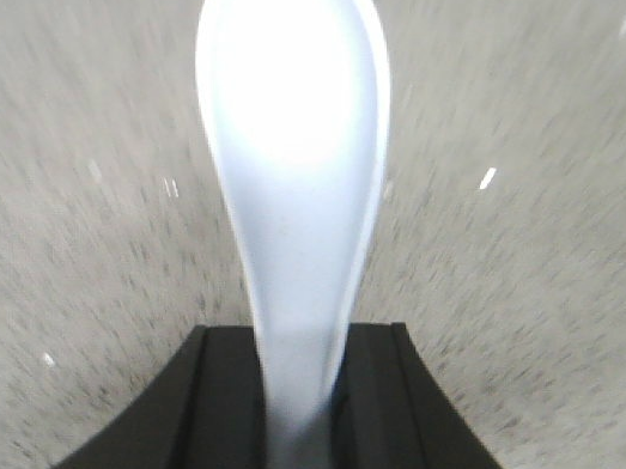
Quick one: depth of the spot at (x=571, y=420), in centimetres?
It's 24 cm away.
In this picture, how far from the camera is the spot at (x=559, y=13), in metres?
Depth: 0.29 m.
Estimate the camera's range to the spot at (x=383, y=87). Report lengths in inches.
Close to 11 in.
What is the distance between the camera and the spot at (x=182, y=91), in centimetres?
The depth is 28 cm.
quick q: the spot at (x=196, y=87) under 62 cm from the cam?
Yes.
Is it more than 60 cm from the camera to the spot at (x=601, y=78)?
No.
